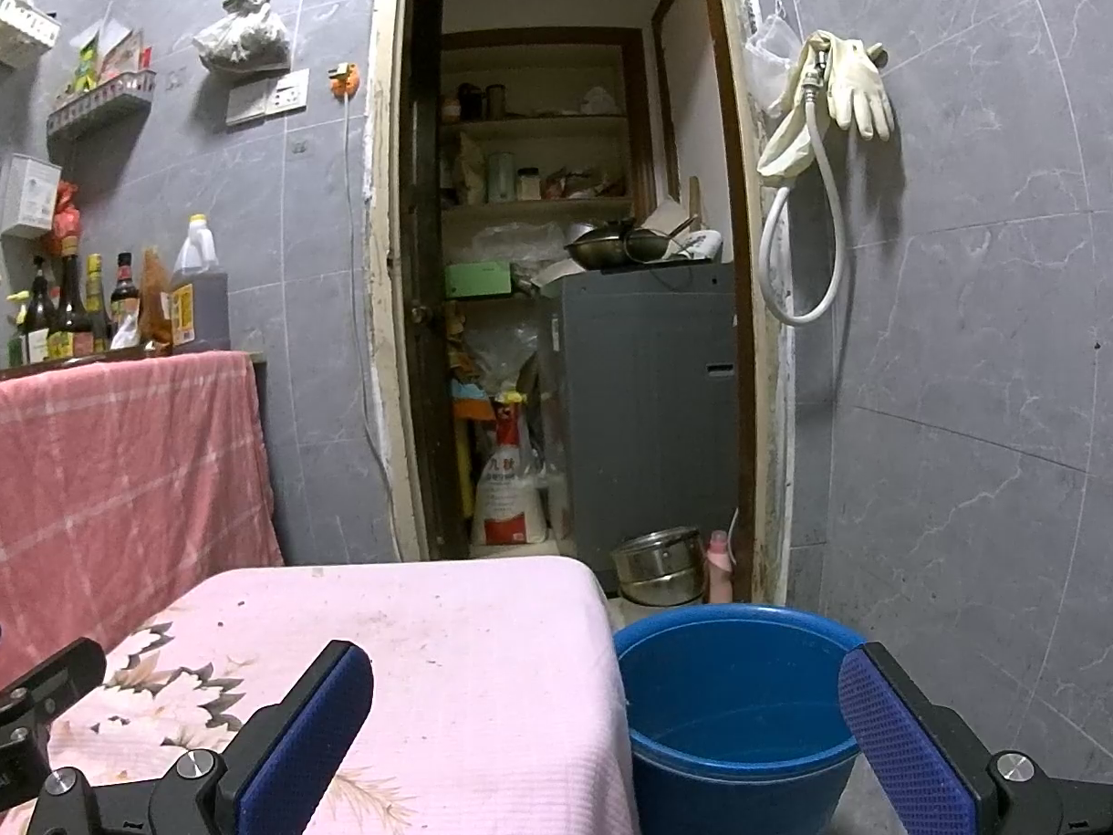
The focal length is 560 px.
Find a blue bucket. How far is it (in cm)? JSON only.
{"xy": [743, 744], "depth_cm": 59.5}
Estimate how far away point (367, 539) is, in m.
0.976
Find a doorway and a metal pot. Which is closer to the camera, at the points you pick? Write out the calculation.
Doorway: pixel (560, 39), depth ≈ 182.7 cm
Metal pot: pixel (661, 567), depth ≈ 122.1 cm
Comparison: 122.1 < 182.7
Answer: metal pot
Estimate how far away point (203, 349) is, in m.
0.702
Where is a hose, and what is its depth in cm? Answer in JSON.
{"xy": [809, 93], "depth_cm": 73.6}
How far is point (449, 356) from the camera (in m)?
1.766
